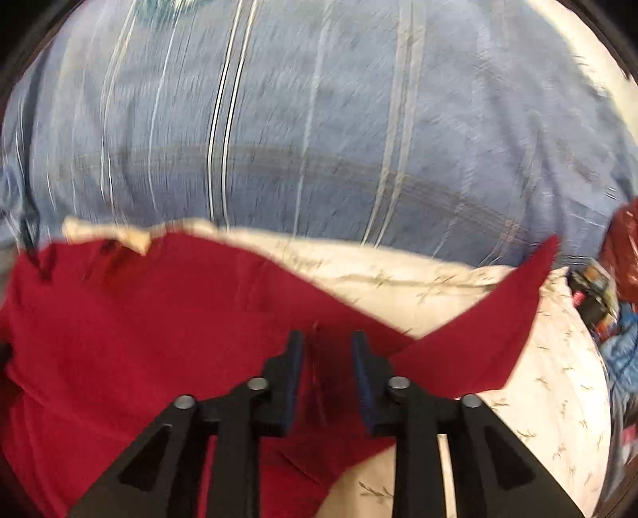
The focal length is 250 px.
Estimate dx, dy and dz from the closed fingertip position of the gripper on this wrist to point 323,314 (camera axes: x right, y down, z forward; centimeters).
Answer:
(0.0, -0.6, 2.9)

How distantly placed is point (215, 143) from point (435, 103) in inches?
7.89

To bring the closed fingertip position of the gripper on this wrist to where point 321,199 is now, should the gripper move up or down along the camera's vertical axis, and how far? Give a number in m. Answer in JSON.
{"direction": "up", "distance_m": 0.101}

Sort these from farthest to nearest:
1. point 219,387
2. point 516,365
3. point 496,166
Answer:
1. point 496,166
2. point 516,365
3. point 219,387

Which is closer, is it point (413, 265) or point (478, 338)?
point (478, 338)

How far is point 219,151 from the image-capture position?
18.5 centimetres

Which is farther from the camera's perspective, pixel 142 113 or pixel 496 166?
pixel 496 166

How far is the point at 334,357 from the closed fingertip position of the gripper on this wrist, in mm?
20

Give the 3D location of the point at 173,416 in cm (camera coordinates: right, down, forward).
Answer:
(-4.5, 4.5, 5.4)

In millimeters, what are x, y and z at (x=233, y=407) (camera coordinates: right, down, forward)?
(-27, 42, 62)

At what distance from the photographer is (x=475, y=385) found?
0.130m

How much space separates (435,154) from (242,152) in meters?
0.175

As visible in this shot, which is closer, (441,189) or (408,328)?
(408,328)

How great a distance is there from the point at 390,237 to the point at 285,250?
0.108 metres

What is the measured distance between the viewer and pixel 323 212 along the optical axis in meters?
0.227

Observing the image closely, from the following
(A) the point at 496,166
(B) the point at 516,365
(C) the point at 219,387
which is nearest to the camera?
(C) the point at 219,387

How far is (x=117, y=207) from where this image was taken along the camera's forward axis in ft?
0.656

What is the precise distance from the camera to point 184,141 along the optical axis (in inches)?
6.84

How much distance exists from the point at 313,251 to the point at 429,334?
11.8 cm

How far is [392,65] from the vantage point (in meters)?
0.149

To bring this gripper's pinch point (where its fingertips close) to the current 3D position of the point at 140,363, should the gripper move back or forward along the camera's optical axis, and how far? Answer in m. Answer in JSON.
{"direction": "back", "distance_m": 0.023}

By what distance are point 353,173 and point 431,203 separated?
0.083 meters

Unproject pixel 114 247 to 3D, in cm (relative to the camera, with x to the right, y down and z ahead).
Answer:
(-19.4, -2.0, 16.7)

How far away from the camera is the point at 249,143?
0.608 ft

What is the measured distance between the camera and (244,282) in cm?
16.4

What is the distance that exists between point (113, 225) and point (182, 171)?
0.111 meters

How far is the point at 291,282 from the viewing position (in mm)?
172
